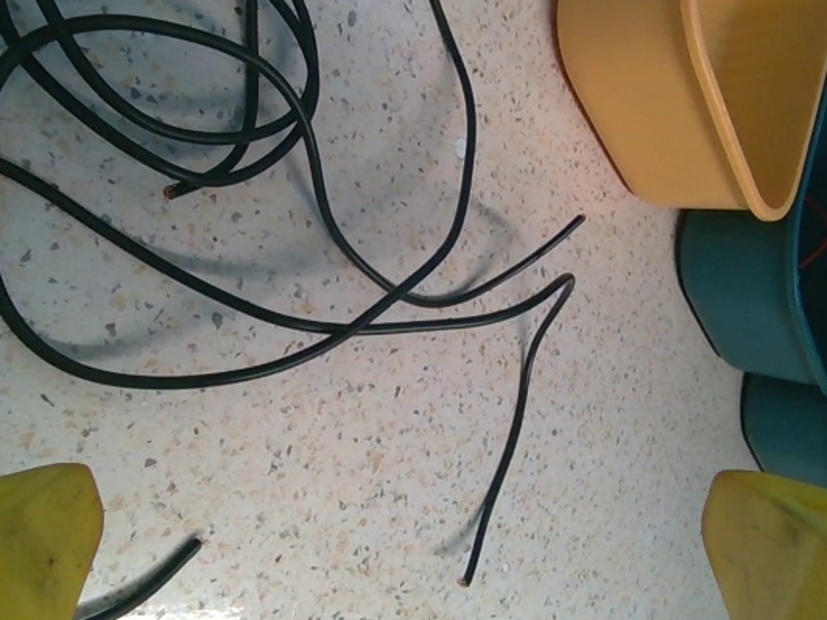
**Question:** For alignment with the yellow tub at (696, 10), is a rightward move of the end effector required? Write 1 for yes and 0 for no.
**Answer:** 1

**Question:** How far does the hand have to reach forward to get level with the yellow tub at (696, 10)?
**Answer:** 6.7 inches.

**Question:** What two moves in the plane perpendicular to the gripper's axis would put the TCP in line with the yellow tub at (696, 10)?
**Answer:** Right: 4.2 inches, up: 2.4 inches.

